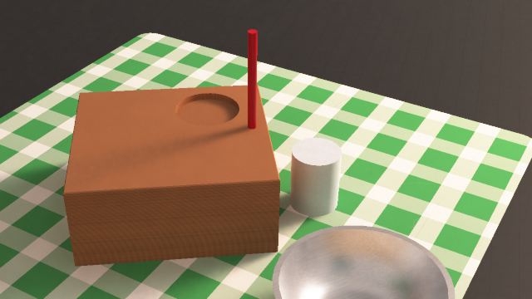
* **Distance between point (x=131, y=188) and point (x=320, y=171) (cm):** 10.4
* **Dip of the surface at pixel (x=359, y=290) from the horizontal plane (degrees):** 1
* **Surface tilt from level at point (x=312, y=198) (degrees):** 90
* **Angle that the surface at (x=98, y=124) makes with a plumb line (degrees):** 90
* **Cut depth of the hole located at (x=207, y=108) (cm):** 0.4
